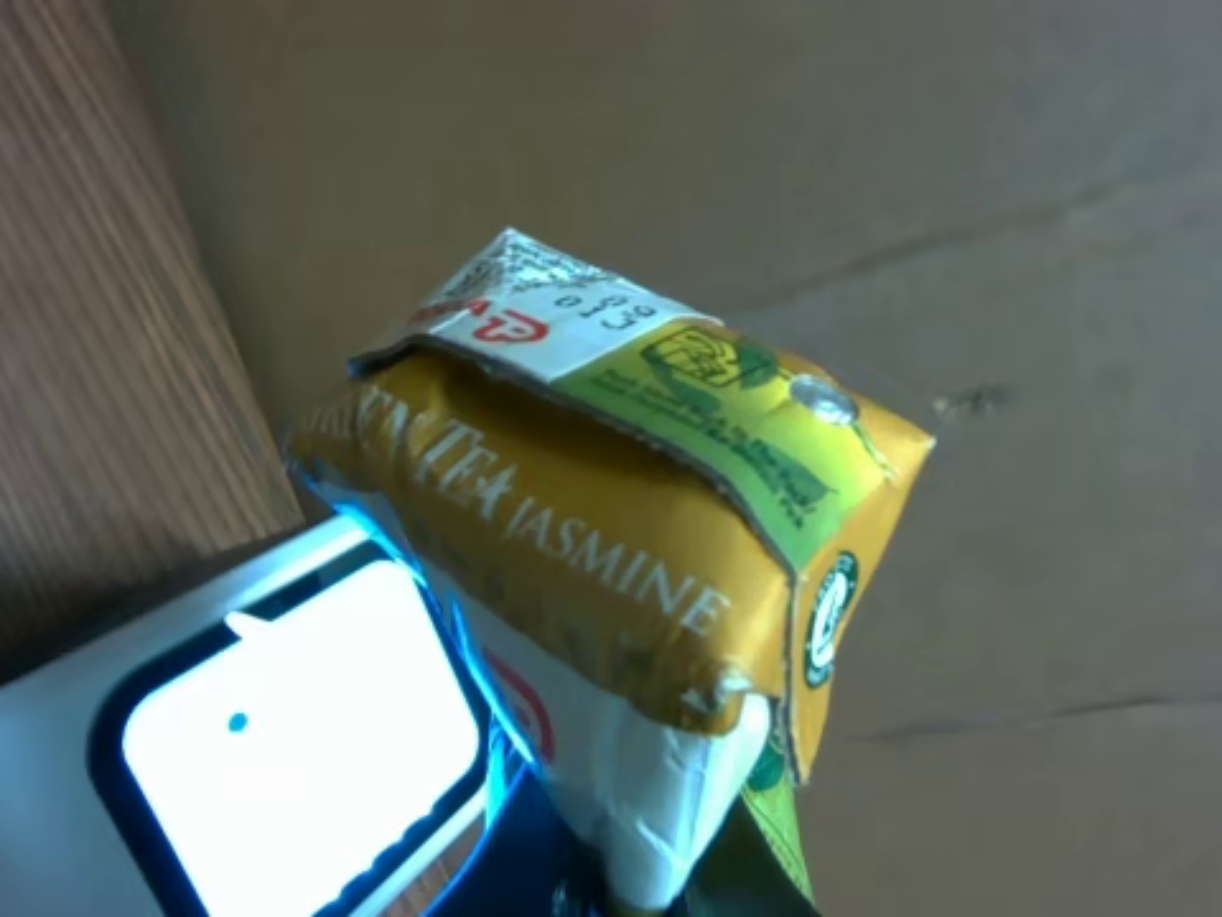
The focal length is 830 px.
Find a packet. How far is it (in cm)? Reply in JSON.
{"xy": [627, 480], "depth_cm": 6.6}
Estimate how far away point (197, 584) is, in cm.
17.7
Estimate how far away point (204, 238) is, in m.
0.293
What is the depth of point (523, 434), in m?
0.071
